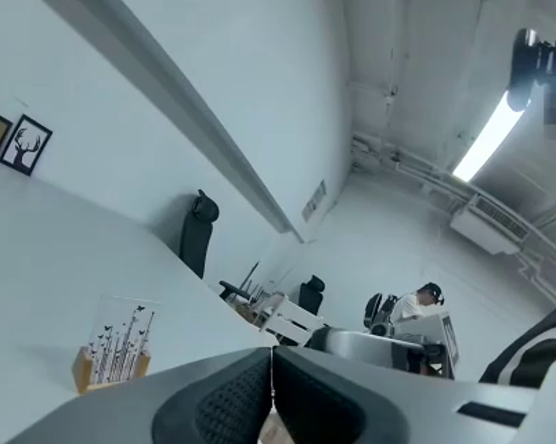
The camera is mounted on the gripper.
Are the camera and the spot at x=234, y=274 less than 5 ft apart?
no

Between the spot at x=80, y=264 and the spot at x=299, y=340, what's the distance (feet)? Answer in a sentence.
I'd say 4.2 ft.

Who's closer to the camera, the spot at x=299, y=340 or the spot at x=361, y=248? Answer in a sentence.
The closer one is the spot at x=299, y=340.

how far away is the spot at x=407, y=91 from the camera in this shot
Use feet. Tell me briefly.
About 5.8 ft from the camera.

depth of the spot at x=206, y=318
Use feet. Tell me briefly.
1.9 ft, roughly.

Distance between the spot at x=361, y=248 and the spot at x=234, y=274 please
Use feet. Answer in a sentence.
It's about 6.0 ft.

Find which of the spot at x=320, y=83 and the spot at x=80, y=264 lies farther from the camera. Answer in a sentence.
The spot at x=320, y=83 sits farther back.

